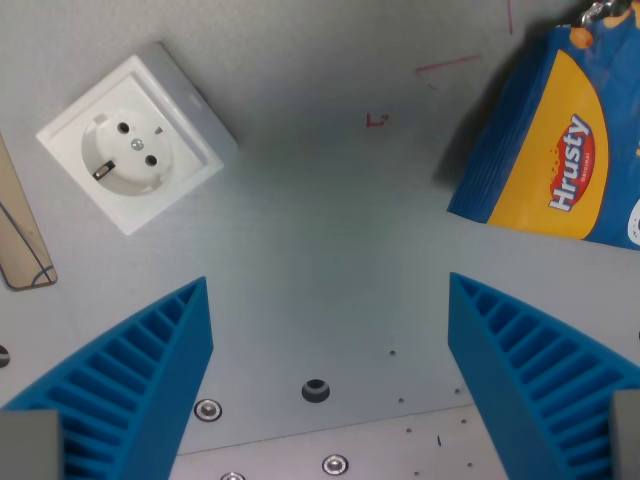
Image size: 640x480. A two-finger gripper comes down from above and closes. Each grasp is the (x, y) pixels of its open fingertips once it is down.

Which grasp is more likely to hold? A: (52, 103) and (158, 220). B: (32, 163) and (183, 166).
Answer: A

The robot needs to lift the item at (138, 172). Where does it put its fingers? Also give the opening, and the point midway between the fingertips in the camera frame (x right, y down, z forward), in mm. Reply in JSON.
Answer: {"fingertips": [[75, 75], [203, 196]], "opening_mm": 82, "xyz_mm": [-89, -58, 304]}

